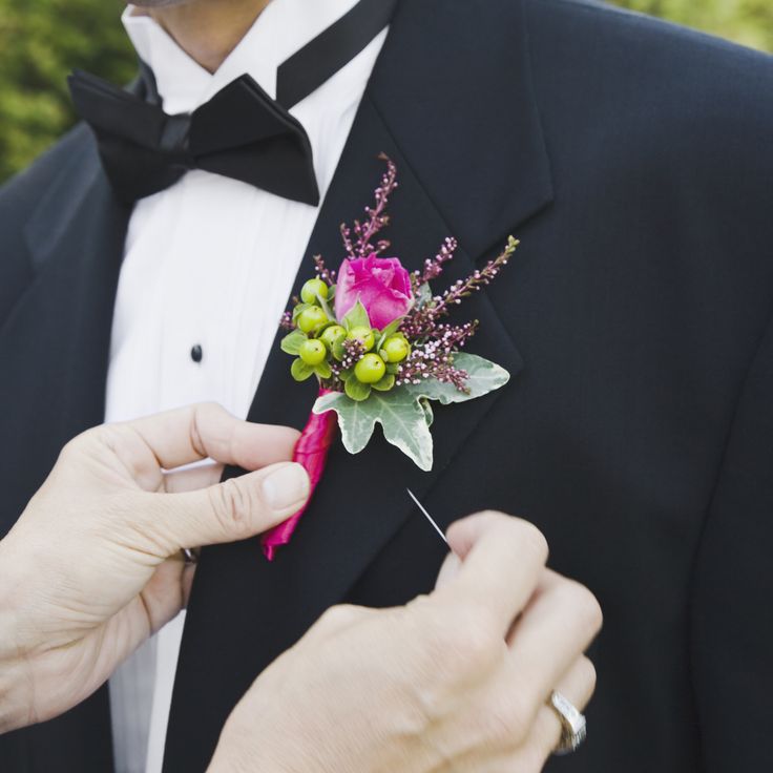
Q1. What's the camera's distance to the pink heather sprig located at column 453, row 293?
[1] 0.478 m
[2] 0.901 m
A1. [1]

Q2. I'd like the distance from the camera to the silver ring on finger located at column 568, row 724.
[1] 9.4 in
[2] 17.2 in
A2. [2]

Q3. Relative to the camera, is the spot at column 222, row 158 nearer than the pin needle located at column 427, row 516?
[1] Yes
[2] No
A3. [2]

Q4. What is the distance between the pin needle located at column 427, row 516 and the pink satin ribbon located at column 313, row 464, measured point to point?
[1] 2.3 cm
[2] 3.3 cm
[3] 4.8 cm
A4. [3]

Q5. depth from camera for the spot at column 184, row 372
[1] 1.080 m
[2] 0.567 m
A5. [2]

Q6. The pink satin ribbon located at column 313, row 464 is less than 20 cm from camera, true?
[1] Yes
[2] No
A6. [2]

